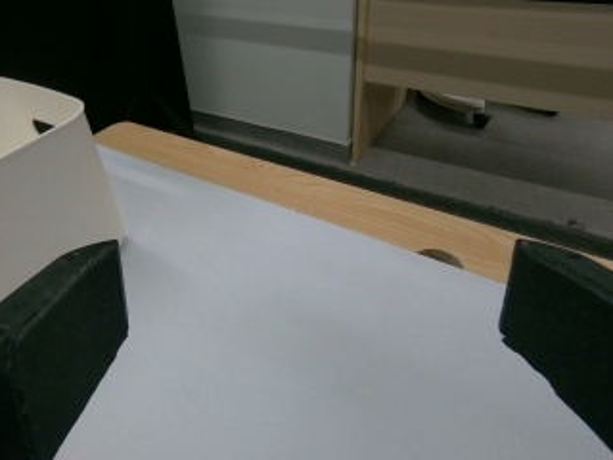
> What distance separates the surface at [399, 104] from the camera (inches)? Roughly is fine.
77
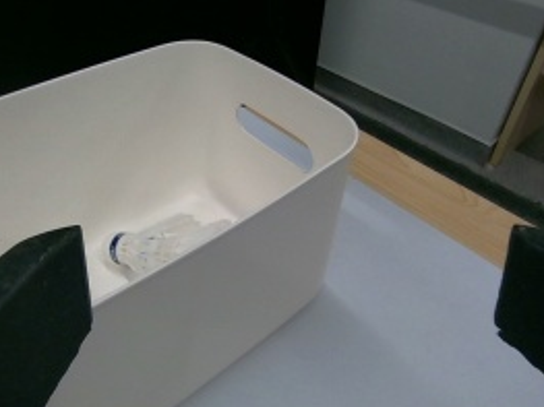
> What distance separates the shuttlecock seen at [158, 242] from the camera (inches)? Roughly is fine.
13
